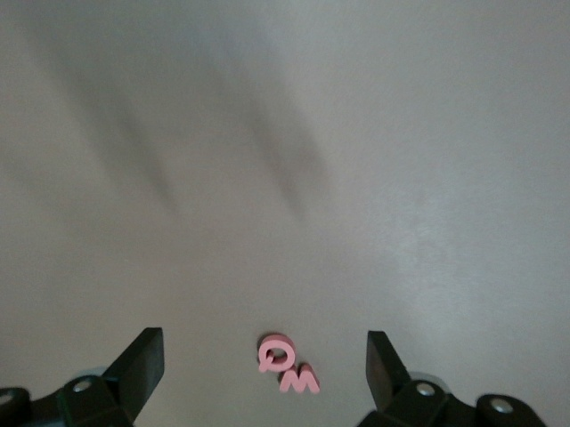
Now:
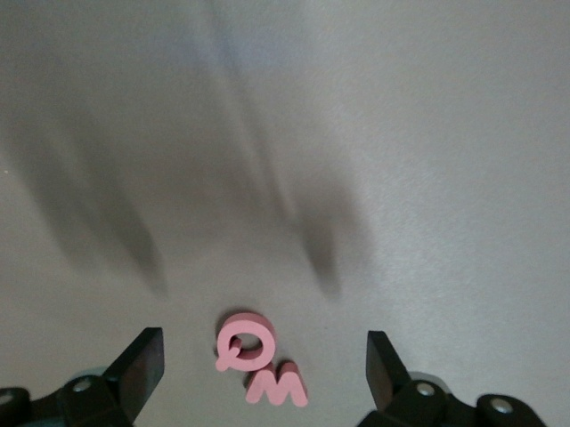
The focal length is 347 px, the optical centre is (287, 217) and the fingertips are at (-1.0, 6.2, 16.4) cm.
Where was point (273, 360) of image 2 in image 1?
[295, 363]
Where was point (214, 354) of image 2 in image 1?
[257, 362]
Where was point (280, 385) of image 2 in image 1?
[300, 379]
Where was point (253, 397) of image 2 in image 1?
[284, 388]
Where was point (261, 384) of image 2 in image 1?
[288, 379]
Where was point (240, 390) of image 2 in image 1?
[276, 384]
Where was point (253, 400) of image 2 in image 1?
[284, 390]
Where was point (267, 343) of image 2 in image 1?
[290, 353]
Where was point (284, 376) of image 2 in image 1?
[302, 374]
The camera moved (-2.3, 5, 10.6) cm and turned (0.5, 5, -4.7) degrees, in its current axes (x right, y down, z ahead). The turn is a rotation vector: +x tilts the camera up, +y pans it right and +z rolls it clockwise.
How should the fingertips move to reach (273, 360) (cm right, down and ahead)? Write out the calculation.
Match in image 1: (295, 363)
Lens distortion: small
Without the rotation = (295, 363) rotated by (-0.5, -5, 4.7) degrees = (252, 366)
Disparity in x = 252 - 273 = -21 px
Pixels from centre = 252 - 287 = -35 px
Depth = (focal length * move right - pixels from centre * move ahead) / disparity = (347 * (-2.3) - (-35) * 10.6) / (-21) = (-798.1 - (-371)) / (-21) = -427.1 / (-21) = 20.3 cm
Right of the camera = (x - centre x) * depth / focal length = (273 - 287) * 20.3 / 347 = -0.8 cm
Down from the camera = (y - centre y) * depth / focal length = (360 - 217) * 20.3 / 347 = 8.4 cm
From the fingertips = (right, down, depth) - fingertips = (-0.8, 8.4, 20.3) - (-1.0, 6.2, 16.4) = (0.2, 2.2, 3.9) cm
Would the fingertips close on that exact spot? no
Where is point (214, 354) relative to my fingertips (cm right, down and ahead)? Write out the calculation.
Match in image 1: (257, 362)
Lens distortion: small
Without the rotation = (257, 362) rotated by (-0.5, -5, 4.7) degrees = (214, 363)
Disparity in y = 363 - 354 = 9 px, too small to triangulate
Depth ~ 19.6 cm
Right of the camera = (x - centre x) * depth / focal length = (214 - 287) * 19.6 / 347 = -4.1 cm
Down from the camera = (y - centre y) * depth / focal length = (354 - 217) * 19.6 / 347 = 7.7 cm
From the fingertips = (right, down, depth) - fingertips = (-4.1, 7.7, 19.6) - (-1.0, 6.2, 16.4) = (-3.1, 1.5, 3.2) cm
Would the fingertips close on that exact spot? no
